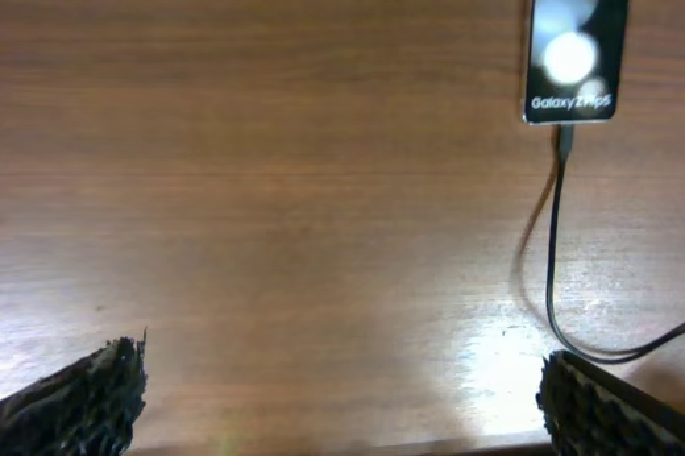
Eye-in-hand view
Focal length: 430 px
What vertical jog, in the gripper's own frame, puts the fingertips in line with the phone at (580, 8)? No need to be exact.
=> Move 7 cm up.
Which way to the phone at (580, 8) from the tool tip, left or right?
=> Right, no doubt.
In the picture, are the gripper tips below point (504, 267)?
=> Yes.
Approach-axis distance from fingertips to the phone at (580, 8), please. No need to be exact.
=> It's 25 cm.
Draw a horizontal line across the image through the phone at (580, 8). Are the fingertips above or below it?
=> The fingertips appear below the phone at (580, 8) in the image.
